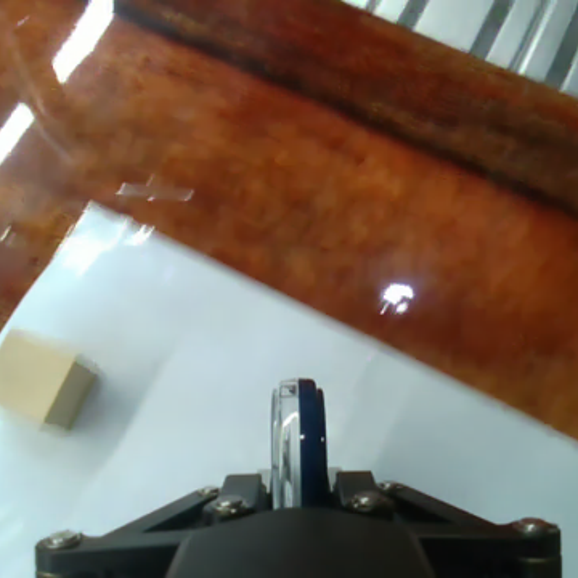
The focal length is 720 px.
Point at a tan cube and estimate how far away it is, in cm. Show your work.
Location: (37, 382)
Edges: (22, 415), (53, 344)
Apparent size = √((53 − 22)² + (415 − 344)²) = 77 px
Real size ≈ 2.9 cm
Distance from the camera = focal length × real size ÷ apparent size = 720 × 2.9 ÷ 77 = 27.1 cm
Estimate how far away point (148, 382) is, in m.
0.310
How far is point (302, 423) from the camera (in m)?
0.156
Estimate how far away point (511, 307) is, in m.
0.323
